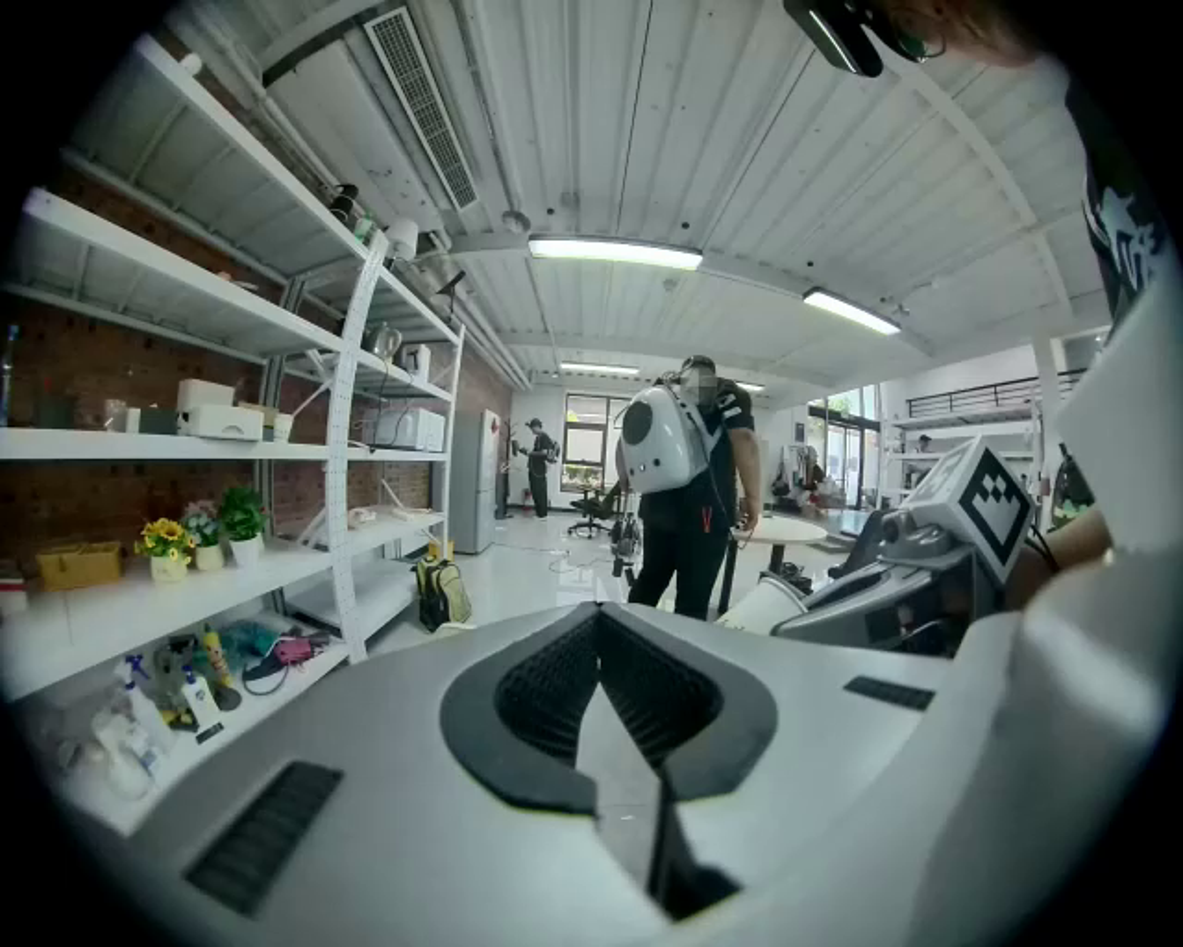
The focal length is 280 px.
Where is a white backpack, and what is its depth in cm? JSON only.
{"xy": [670, 433], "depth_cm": 96.1}
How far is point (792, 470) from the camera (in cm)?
460.2
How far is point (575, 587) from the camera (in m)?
2.19
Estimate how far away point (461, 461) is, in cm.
260.1
